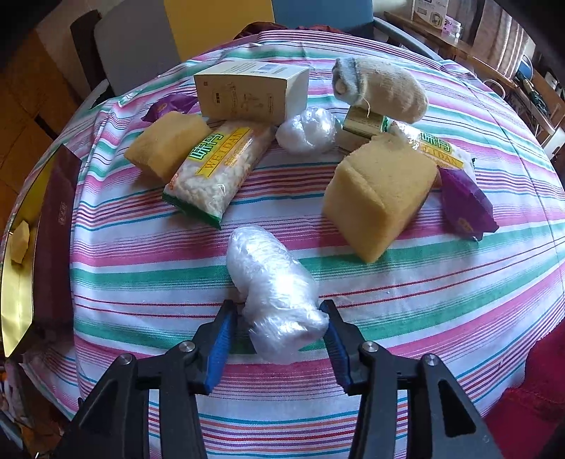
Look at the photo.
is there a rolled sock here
yes
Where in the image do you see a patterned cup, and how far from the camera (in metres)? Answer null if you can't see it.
null
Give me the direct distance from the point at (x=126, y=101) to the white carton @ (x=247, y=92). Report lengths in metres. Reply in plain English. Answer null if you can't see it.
It's about 0.306 m.
